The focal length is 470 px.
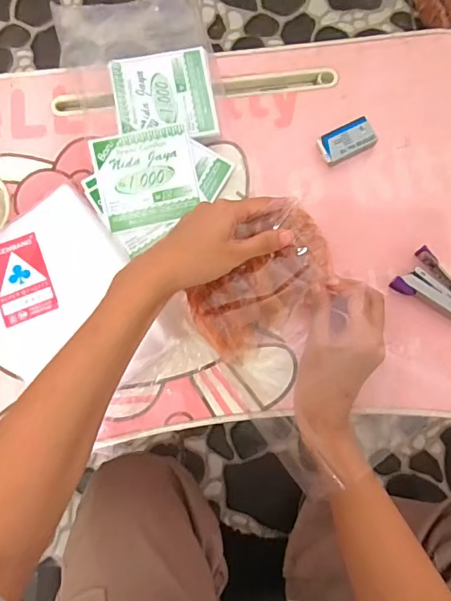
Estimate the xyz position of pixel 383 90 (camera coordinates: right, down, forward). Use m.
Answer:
(0.155, -0.205, 0.454)

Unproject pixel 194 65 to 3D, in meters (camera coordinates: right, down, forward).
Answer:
(-0.029, -0.224, 0.453)

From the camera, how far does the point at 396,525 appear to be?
0.319 meters

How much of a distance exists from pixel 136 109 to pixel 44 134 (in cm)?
9.5

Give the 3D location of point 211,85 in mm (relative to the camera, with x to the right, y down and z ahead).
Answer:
(-13, -207, 456)

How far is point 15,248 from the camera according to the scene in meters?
0.431

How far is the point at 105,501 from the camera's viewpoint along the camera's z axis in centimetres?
46.8

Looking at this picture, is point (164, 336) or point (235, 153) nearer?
point (164, 336)

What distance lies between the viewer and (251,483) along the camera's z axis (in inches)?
24.42

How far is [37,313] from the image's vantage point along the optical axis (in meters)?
0.419

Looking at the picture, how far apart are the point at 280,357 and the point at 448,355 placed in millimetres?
148

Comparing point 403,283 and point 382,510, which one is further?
point 403,283

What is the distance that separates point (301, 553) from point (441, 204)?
1.352ft

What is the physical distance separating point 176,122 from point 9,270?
0.202 metres

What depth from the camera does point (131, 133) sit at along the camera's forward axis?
0.442 meters

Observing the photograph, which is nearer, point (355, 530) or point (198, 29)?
point (355, 530)

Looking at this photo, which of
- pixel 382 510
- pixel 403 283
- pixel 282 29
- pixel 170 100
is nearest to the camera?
pixel 382 510

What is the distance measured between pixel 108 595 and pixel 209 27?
0.768m

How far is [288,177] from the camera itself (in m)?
0.450

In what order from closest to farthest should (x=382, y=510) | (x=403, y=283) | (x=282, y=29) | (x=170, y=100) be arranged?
(x=382, y=510) < (x=403, y=283) < (x=170, y=100) < (x=282, y=29)

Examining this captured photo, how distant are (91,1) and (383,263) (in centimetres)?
65.7

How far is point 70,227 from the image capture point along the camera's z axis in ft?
1.428

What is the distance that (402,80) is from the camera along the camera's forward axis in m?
0.451
